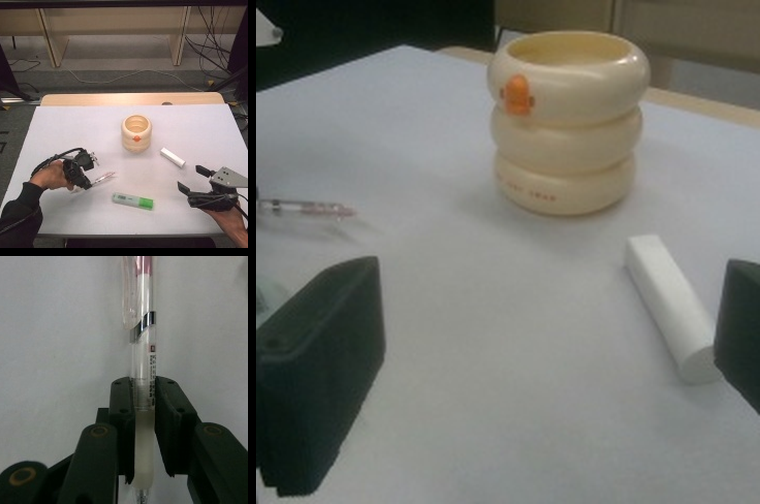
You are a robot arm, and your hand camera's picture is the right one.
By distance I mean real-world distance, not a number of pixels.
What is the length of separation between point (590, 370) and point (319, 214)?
0.21 metres

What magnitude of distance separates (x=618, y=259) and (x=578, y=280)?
32 millimetres

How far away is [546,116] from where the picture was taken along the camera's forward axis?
0.866 ft

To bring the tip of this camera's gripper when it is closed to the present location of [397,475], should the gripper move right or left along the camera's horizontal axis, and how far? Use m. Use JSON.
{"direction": "left", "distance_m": 0.053}

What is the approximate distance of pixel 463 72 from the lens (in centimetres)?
55.3

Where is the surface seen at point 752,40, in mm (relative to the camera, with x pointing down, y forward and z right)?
(-649, 1394, 752)

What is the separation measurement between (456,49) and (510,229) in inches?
19.63

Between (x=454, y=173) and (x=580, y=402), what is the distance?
0.729ft

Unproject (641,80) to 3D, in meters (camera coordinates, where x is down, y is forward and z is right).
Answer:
(-0.101, 0.269, 0.079)

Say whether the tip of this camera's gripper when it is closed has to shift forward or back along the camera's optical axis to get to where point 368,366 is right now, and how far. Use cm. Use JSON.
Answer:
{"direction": "back", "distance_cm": 2.8}

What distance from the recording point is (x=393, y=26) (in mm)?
1081

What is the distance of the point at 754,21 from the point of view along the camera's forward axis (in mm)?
1361

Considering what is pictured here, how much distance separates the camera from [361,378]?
82mm

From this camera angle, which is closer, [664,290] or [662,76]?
[664,290]

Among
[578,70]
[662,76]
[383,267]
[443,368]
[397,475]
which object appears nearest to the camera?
[397,475]

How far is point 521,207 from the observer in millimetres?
327

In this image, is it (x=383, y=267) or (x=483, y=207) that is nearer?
(x=383, y=267)

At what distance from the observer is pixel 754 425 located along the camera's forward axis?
19.2cm

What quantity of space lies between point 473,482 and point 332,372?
0.422ft

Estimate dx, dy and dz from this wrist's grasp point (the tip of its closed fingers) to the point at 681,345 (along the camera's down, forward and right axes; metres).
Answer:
(0.035, 0.090, 0.068)

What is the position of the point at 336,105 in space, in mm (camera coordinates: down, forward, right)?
(-156, 484, -182)

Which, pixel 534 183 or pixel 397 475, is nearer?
pixel 397 475

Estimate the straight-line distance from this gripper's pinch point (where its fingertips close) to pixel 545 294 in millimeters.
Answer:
146

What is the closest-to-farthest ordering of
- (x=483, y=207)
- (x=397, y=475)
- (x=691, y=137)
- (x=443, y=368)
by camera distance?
(x=397, y=475) < (x=443, y=368) < (x=483, y=207) < (x=691, y=137)

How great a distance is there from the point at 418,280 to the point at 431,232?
1.86 inches

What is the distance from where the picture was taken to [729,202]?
1.056 ft

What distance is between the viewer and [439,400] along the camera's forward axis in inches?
8.16
